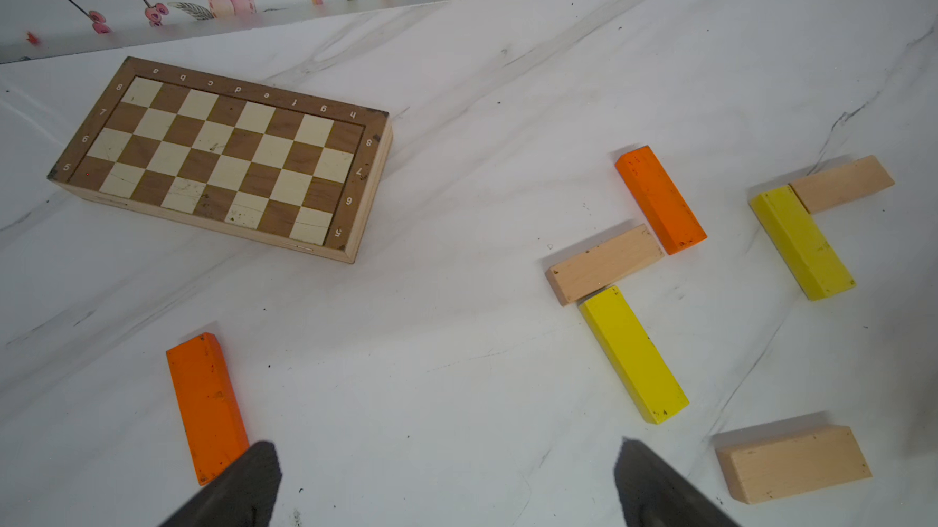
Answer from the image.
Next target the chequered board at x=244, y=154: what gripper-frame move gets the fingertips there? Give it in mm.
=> 162 mm left, 32 mm up and 225 mm forward from the fingertips.
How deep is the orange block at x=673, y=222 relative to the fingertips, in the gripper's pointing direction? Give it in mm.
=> Approximately 207 mm.
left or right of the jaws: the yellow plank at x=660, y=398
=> Hmm, right.
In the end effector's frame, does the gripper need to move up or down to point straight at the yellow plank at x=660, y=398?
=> In the gripper's frame, pointing straight at the yellow plank at x=660, y=398 requires the gripper to move down.
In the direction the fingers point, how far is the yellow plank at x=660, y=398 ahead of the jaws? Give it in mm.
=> Still 116 mm.
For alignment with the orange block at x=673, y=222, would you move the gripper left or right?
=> Right, as far as I can tell.
